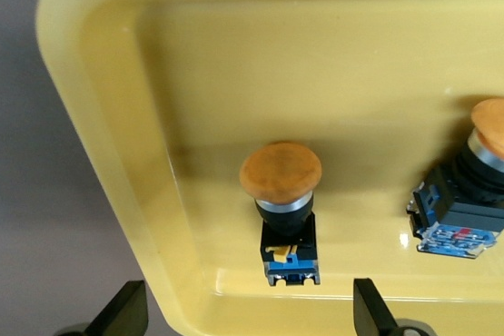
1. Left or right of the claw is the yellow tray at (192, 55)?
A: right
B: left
B
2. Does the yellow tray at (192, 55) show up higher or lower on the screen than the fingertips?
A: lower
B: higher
B
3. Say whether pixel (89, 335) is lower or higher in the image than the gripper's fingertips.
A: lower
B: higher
A
